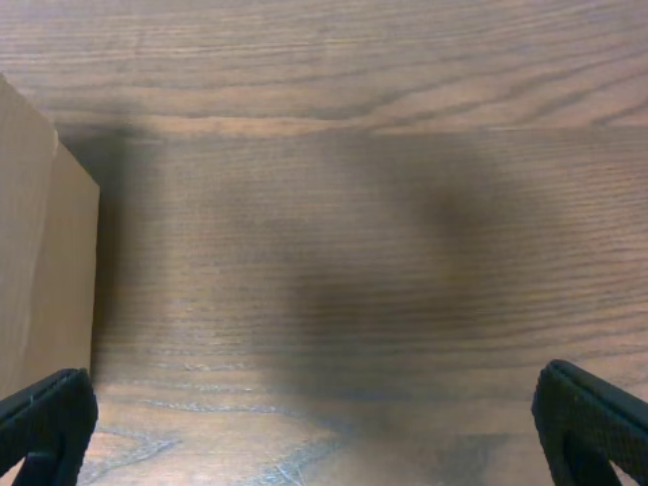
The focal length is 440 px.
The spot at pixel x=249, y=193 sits 10.6 in from the camera.
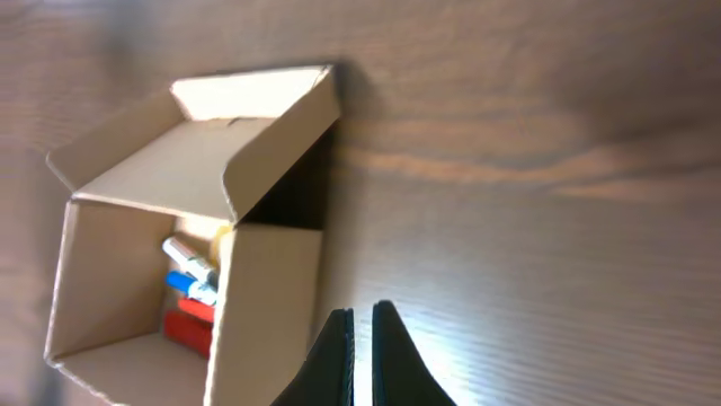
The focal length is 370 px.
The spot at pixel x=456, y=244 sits 10.0 in from the camera.
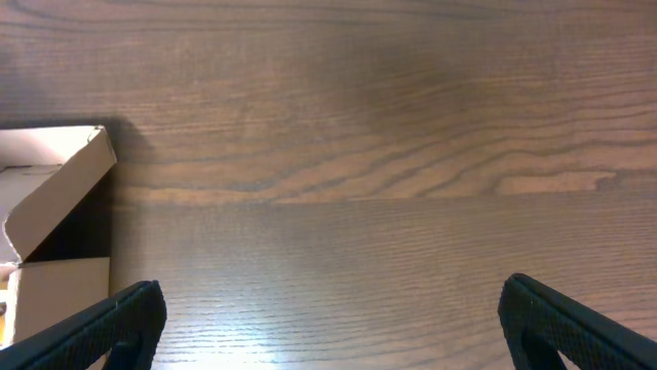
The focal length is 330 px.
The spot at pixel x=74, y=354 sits 2.5 in from the camera.
